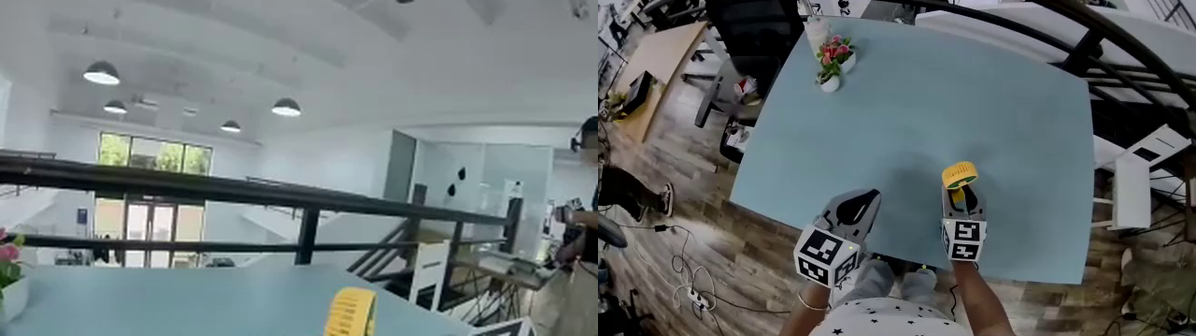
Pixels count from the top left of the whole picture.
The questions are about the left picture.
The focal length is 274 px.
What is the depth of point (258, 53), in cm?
496.1
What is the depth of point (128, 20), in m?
3.810
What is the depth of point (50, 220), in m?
5.785
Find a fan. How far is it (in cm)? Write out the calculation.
Pixel: (348, 316)
Edges: (328, 315), (375, 322)
Size in the image = √((375 − 328)² + (322 − 315)²) = 48 px
Physical size ≈ 4.5 cm
Depth = focal length × physical size / size in the image = 274 × 4.5 / 48 = 25.7 cm
